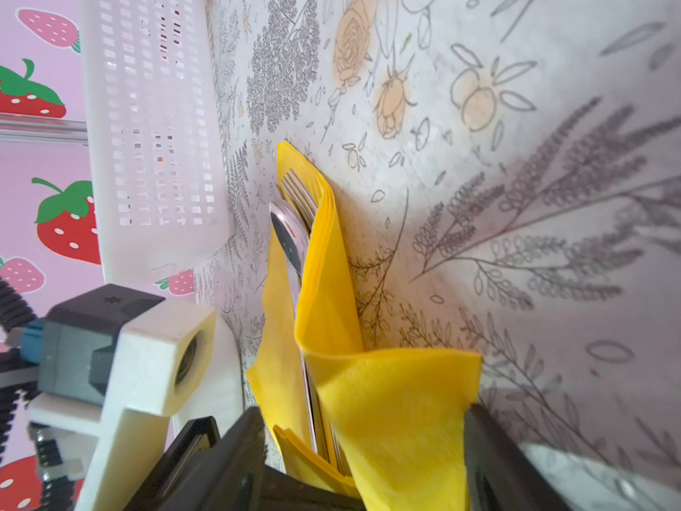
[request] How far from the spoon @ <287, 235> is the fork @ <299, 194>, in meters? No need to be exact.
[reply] 0.02
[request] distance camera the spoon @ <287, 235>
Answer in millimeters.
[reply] 177
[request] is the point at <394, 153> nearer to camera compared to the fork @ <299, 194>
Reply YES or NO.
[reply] YES
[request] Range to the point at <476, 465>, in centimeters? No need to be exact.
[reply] 9
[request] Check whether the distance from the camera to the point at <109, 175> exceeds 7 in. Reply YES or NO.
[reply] YES
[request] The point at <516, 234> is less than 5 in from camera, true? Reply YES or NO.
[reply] YES
